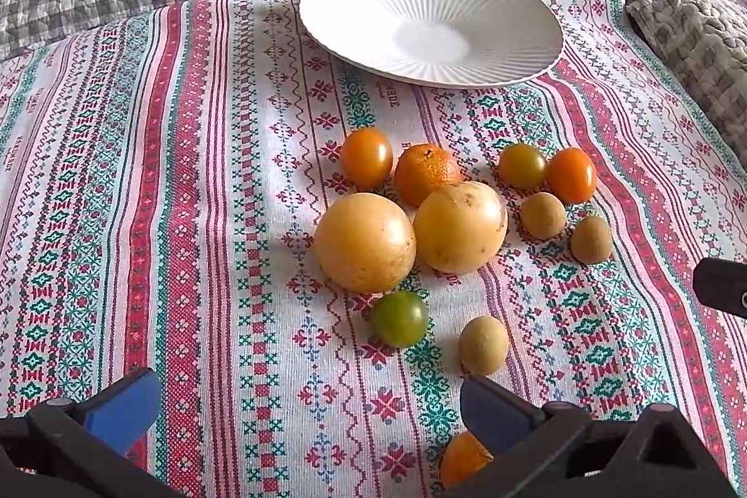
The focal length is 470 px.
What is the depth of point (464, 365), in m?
0.22
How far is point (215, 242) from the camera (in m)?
0.27
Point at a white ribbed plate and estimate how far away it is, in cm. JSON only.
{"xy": [417, 20], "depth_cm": 37.0}
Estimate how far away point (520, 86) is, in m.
0.31
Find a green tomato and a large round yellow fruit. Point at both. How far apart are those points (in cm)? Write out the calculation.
Green tomato: at (399, 318), depth ≈ 22.1 cm
Large round yellow fruit: at (364, 238), depth ≈ 21.9 cm
Offset in the image plane ≈ 4.2 cm
Depth offset = 22.1 − 21.9 = 0.2 cm
Total distance = √(offset in the image plane² + depth offset²) = √(4.2² + 0.2²) = 4.2 cm
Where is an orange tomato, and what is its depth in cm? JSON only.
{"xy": [570, 170], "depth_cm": 25.3}
